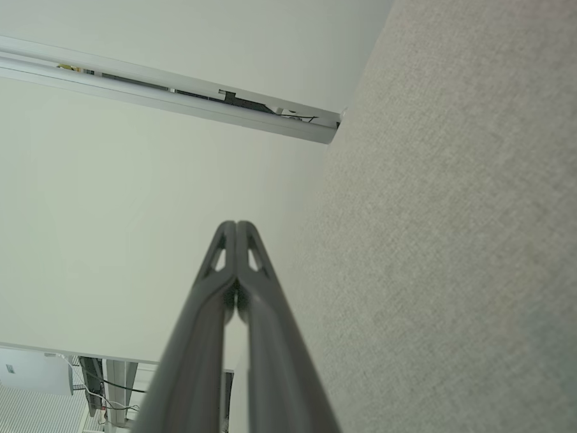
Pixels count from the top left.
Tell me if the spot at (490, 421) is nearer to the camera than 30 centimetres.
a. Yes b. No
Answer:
a.
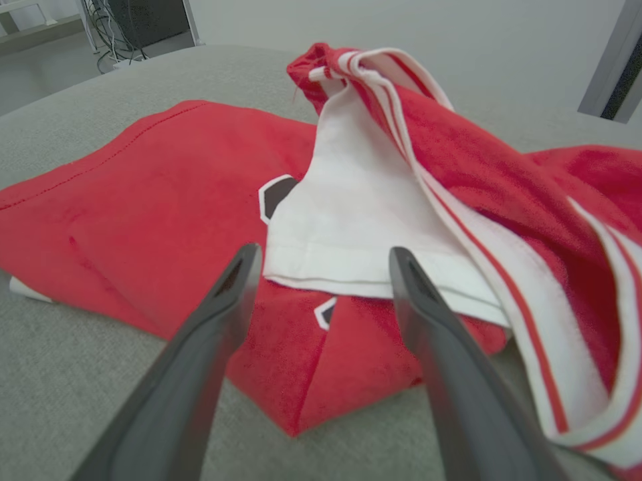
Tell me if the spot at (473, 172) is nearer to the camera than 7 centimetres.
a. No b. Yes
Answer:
a.
